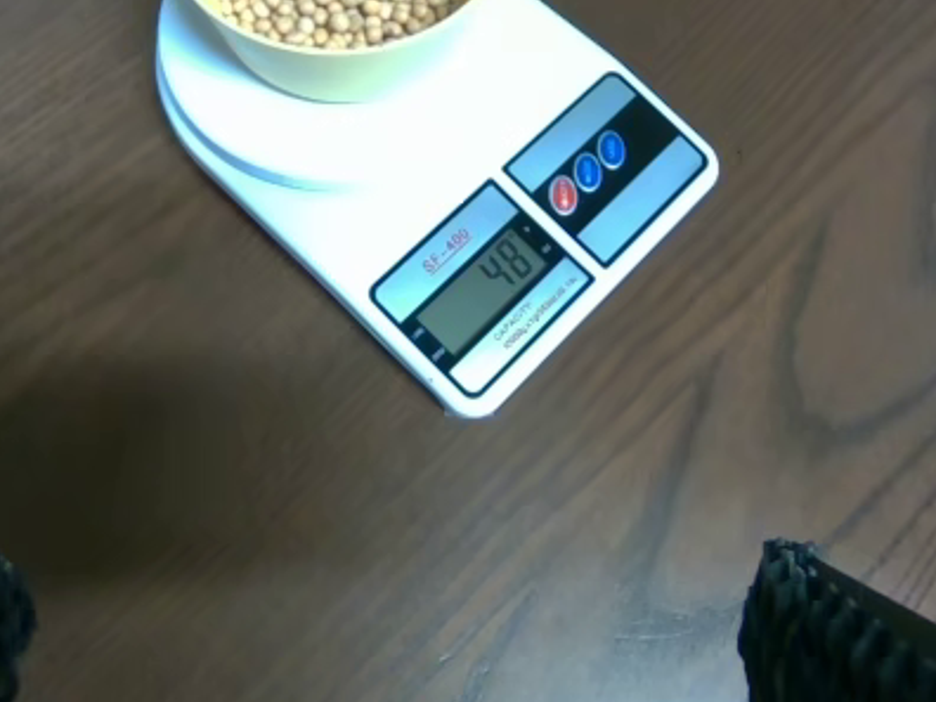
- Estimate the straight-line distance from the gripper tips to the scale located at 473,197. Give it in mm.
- Roughly 215 mm.
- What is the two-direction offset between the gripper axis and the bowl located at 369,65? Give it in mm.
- 8 mm left, 39 mm up.
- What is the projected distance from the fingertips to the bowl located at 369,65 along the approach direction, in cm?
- Approx. 19.2 cm.
